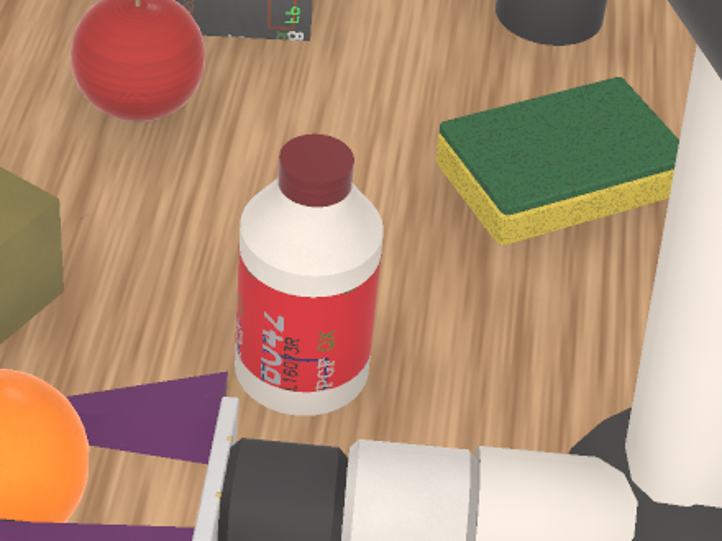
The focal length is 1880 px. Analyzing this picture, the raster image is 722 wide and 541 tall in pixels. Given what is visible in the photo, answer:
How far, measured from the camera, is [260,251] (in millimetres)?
759

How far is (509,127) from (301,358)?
7.81 inches

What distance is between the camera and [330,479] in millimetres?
608

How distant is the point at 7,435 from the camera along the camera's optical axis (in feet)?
1.928

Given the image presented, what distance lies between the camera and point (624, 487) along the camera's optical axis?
1.970 ft

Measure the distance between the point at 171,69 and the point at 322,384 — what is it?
0.648ft

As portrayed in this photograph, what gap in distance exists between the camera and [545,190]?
0.890m

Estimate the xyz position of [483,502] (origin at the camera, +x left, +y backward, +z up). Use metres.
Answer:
(-0.038, -0.595, -0.073)

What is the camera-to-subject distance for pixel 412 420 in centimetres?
81.4

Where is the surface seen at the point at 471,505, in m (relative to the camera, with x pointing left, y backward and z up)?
(-0.035, -0.597, -0.074)

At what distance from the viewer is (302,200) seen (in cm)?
74.7

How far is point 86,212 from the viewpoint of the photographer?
89.5 centimetres

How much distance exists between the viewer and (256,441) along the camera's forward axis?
0.625 metres

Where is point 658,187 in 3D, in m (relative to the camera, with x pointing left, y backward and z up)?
(-0.145, -0.920, 0.040)
